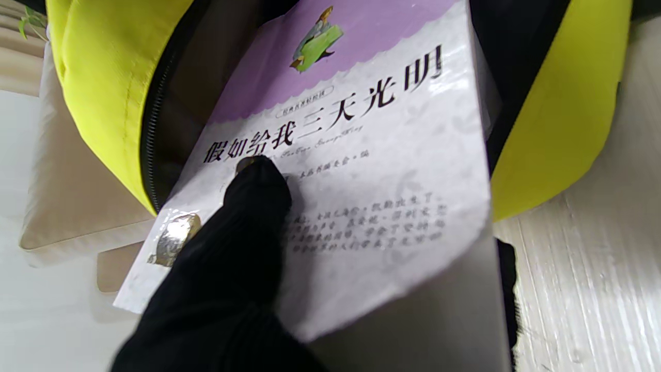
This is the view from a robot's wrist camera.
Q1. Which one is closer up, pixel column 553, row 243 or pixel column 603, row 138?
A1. Pixel column 603, row 138.

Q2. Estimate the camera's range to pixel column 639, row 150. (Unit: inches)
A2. Around 5.3 inches.

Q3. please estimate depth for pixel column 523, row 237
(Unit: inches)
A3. Around 7.0 inches.

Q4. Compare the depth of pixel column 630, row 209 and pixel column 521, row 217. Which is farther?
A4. Pixel column 521, row 217.

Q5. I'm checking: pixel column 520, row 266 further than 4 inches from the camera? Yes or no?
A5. Yes.

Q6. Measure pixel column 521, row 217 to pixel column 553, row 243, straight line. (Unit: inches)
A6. Around 0.9 inches.

